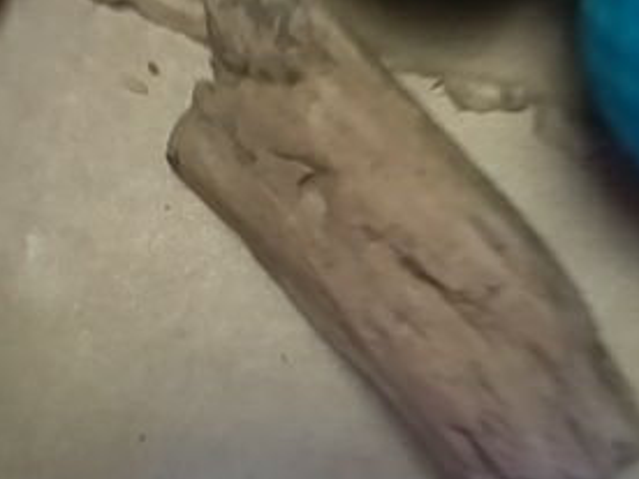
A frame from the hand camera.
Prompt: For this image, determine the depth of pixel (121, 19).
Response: Depth: 3.4 inches.

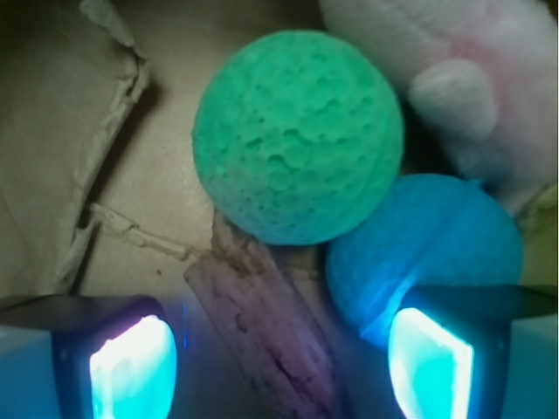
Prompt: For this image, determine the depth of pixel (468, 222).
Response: Depth: 2.1 inches.

